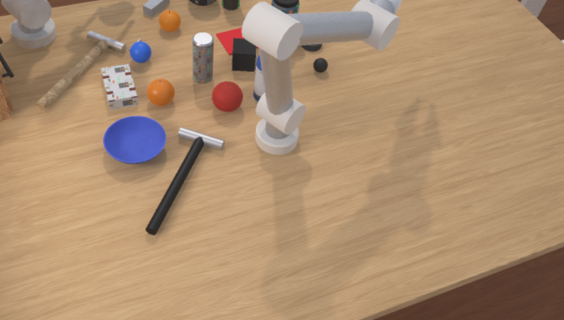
Which is nearer to the camera, would you say: the point at (29, 29) or the hammer at pixel (182, 173)? Tell me briefly.
Answer:
Closer: the hammer at pixel (182, 173)
I need to know which of the box at pixel (119, 86) and the point at (145, 7) is farther from the camera. Tell me briefly.
Answer:
The point at (145, 7) sits farther back.
Need depth of the point at (258, 28) from the camera. Tell me briefly.
Answer:
Roughly 4 ft.
Can you tell me which is farther away, the point at (52, 41) or the point at (429, 212)? Tell me briefly.
Answer:
My answer is the point at (52, 41).
How far does the camera sit from the point at (144, 119)? Tell me briefly.
Answer:
Around 5 ft.
